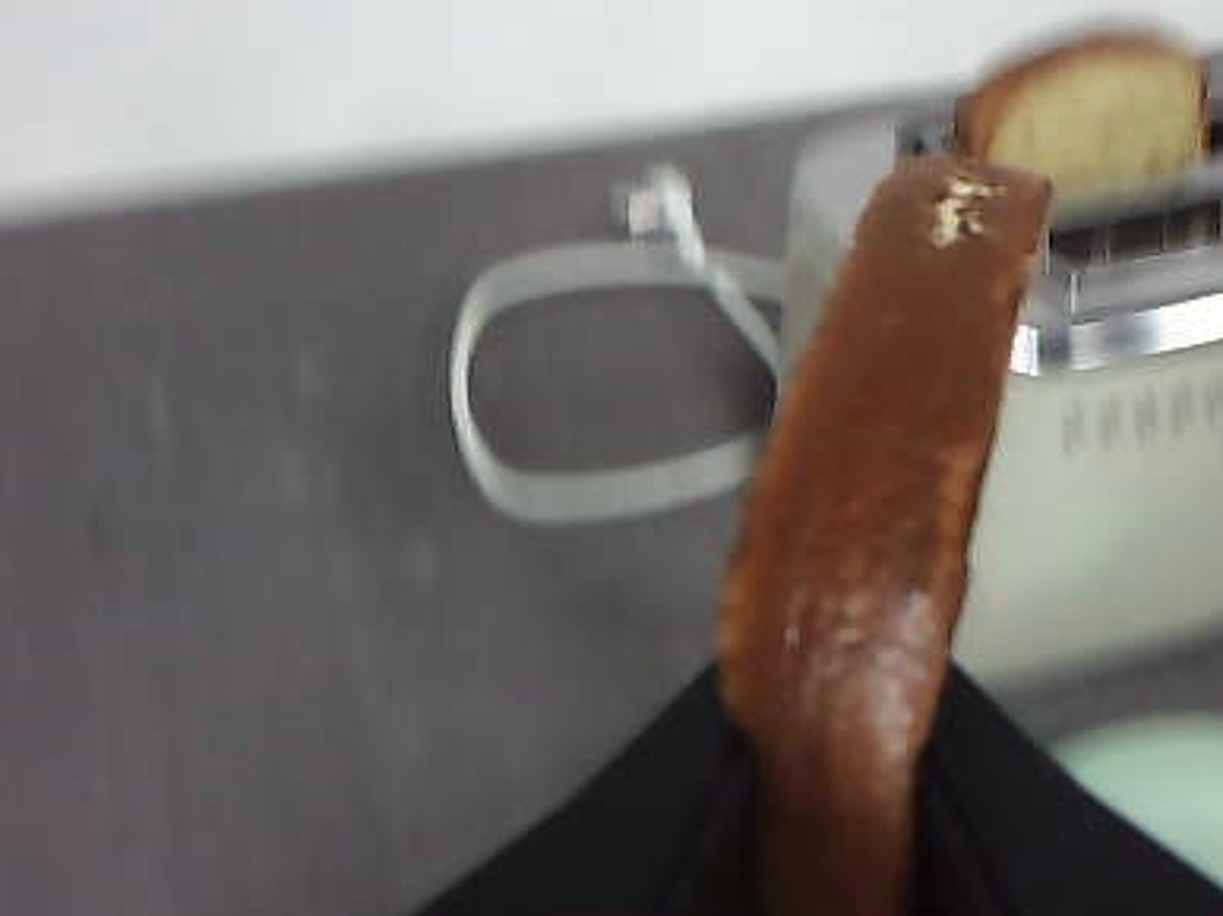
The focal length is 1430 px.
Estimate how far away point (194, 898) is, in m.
0.458
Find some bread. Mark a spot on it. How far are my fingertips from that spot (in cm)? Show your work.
Where the fingertips would meet: pixel (827, 666), depth ≈ 13.3 cm
Bread: pixel (1104, 115), depth ≈ 50.8 cm
Forward = object depth - fingertip depth = 50.8 - 13.3 = 37.5 cm
Right of the fingertips ≈ 9.8 cm
Down from the fingertips ≈ -12.0 cm
Distance = √(forward² + right² + down²) = √(37.5² + 9.8² + (-12.0)²) = 40.6 cm
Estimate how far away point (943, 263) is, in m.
0.115
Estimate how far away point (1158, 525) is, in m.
0.491
